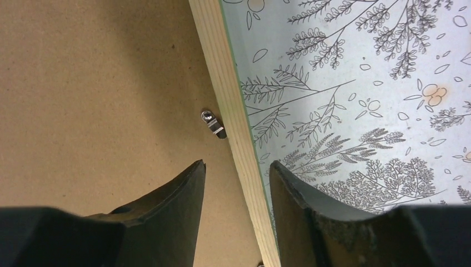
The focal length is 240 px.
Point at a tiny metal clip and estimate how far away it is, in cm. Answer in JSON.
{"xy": [208, 117], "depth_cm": 16.1}
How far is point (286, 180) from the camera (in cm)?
10.5
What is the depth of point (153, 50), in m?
0.143
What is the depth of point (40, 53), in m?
0.144
